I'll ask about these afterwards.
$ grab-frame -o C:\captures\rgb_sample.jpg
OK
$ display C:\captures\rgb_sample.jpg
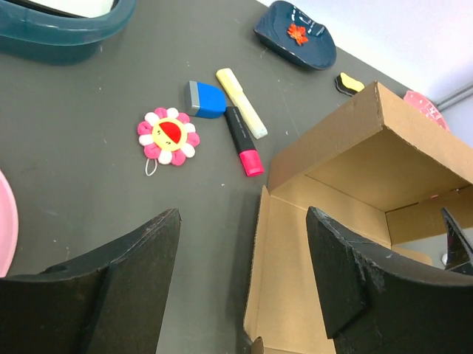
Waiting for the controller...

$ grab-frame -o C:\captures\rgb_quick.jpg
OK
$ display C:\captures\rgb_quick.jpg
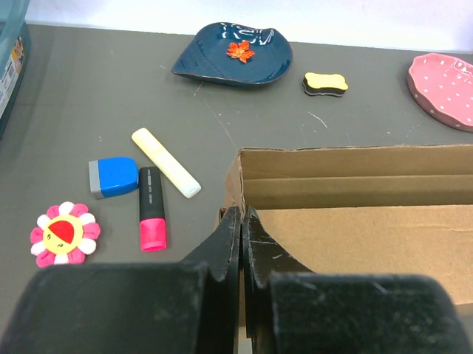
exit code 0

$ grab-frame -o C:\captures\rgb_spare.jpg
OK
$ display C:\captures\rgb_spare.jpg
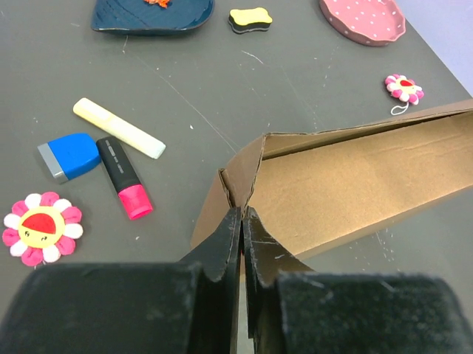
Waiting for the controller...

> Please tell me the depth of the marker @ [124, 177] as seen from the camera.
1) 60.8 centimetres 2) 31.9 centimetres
2
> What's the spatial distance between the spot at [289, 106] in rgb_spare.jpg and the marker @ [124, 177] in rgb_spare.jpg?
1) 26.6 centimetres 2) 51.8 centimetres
1
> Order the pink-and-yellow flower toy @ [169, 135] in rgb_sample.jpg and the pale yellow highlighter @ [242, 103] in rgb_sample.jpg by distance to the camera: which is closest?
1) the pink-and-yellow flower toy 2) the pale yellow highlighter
1
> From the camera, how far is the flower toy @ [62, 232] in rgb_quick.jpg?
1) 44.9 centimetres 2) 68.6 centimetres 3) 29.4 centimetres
3
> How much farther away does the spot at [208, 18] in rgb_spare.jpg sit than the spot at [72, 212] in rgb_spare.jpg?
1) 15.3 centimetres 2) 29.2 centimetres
1
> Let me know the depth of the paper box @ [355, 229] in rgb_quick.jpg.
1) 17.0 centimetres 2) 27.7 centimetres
1
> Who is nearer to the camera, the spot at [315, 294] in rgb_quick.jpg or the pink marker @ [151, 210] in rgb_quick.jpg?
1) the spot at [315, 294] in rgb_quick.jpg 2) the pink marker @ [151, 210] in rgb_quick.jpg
1
